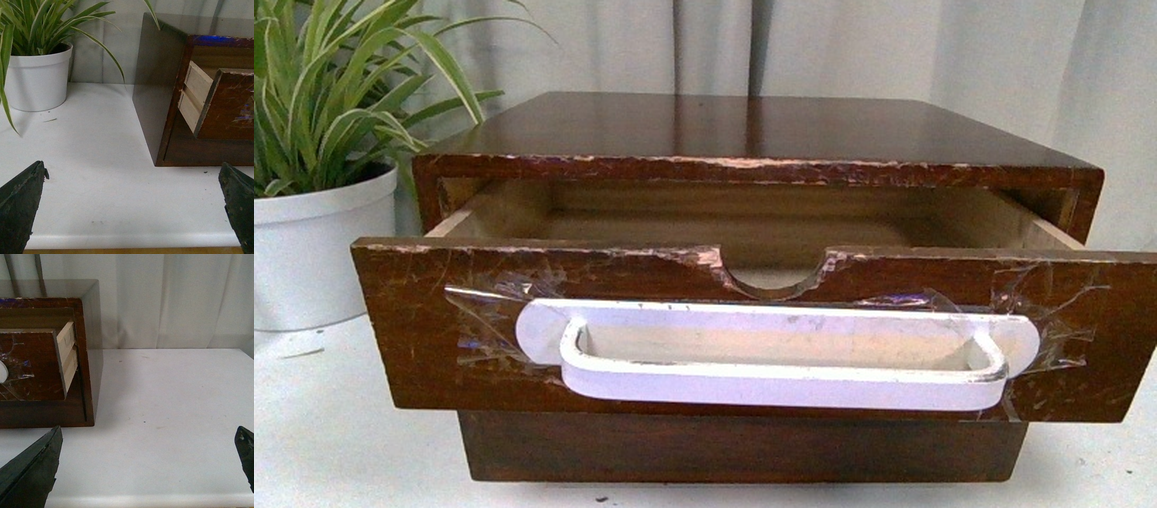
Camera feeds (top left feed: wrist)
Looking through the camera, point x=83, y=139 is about 40.1 centimetres away.
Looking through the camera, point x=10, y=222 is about 6.8 centimetres away.
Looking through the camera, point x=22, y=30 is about 39.0 centimetres away.
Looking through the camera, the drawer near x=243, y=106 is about 22.1 centimetres away.
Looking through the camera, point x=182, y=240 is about 26.0 centimetres away.
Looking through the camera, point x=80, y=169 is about 33.4 centimetres away.
